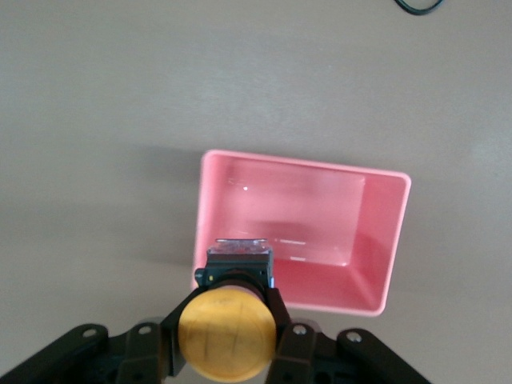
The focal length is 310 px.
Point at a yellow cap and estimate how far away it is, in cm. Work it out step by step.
Location: (226, 330)
Opposite edges: (178, 334), (275, 334)
Size in the image = 275 - 178 = 97 px
True size ~ 3.7 cm
Depth = focal length * true size / size in the image = 310 * 3.7 / 97 = 11.8 cm
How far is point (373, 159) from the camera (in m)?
0.282
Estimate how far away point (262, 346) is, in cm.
11.5
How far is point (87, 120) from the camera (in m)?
0.279
